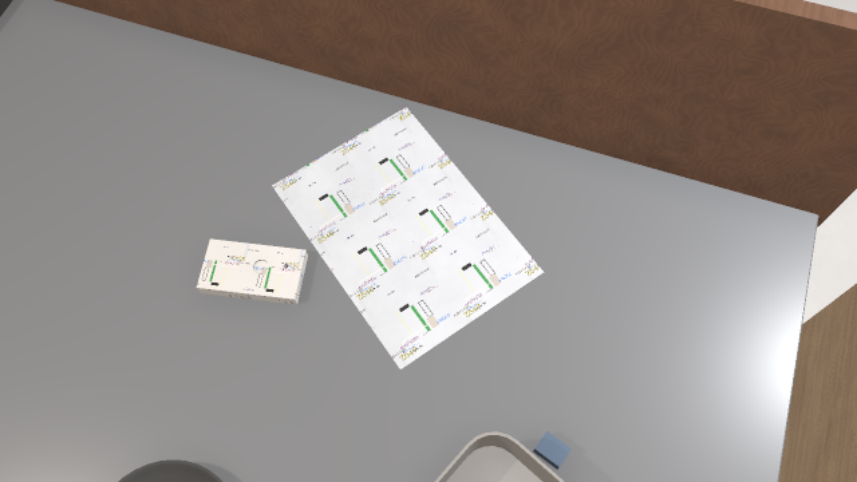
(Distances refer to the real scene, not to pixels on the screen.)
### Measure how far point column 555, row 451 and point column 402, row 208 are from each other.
About 349 mm

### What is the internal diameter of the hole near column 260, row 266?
About 19 mm

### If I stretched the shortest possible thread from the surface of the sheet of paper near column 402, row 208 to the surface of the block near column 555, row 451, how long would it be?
About 152 mm

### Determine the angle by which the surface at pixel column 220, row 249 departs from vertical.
About 90°

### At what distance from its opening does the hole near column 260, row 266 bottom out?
About 3 mm

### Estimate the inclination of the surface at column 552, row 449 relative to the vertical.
About 89°

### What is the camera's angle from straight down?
About 25°

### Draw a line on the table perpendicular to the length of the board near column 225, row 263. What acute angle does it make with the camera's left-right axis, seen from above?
About 80°

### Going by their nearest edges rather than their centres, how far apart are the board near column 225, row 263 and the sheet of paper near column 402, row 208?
About 13 mm

